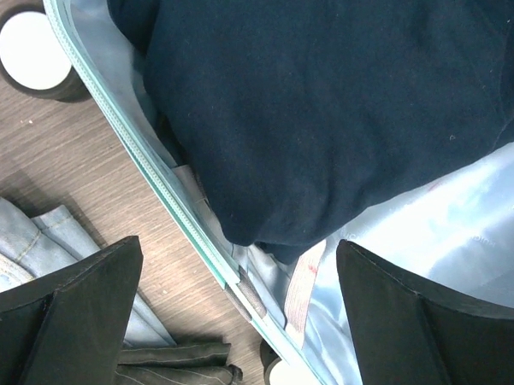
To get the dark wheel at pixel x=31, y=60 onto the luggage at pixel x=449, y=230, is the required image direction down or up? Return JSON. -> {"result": "down"}
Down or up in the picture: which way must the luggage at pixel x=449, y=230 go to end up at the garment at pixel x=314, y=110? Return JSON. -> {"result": "up"}
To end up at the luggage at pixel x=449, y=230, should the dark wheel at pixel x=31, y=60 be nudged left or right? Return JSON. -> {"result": "right"}
